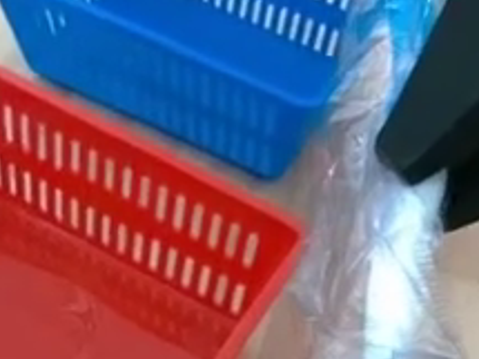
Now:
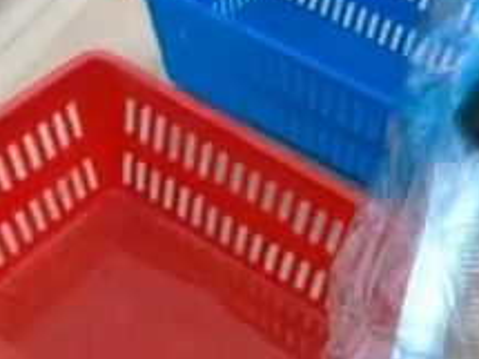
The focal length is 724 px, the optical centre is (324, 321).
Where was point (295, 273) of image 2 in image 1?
[164, 261]
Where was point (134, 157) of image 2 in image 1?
out of view
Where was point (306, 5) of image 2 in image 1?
out of view
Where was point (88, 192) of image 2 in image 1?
out of view
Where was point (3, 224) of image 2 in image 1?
out of view
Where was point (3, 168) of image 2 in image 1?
out of view
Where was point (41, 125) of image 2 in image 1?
out of view
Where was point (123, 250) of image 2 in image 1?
out of view
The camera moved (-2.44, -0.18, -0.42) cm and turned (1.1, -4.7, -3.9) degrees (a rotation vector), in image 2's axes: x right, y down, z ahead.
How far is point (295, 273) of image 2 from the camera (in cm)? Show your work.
Same point in image 1: (164, 261)
Lens distortion: small
Corrected for the turn = (164, 261) rotated by (-1.1, 4.7, 3.9) degrees = (229, 267)
Parallax in x = 229 - 295 = -66 px
Pixels from centre = 229 - 324 = -95 px
Depth = (focal length * move right - pixels from centre * move ahead) / parallax = (724 * (-2.44) - (-95) * (-0.42)) / (-66) = (-1766.56 - 39.9) / (-66) = -1806.46 / (-66) = 27.4 cm
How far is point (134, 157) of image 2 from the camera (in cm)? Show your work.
Same point in image 1: out of view, so can't triangulate
Depth by eye ~ 28.1 cm
